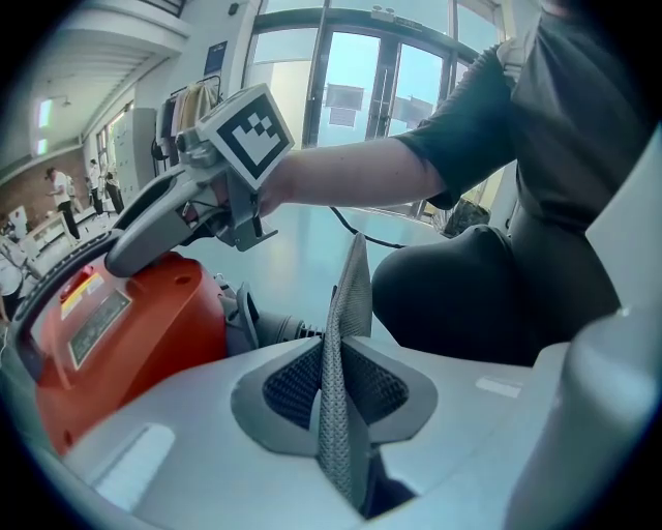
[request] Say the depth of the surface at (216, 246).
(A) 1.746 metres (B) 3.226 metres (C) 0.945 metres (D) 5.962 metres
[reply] (C)
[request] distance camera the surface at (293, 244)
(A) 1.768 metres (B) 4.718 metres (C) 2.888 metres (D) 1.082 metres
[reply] (D)
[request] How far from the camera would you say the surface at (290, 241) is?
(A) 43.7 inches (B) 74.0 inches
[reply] (A)
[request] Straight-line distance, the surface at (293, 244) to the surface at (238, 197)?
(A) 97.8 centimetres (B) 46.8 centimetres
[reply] (A)
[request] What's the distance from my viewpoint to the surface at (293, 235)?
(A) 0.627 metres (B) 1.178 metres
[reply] (B)
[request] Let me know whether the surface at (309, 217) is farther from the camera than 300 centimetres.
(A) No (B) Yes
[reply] (A)
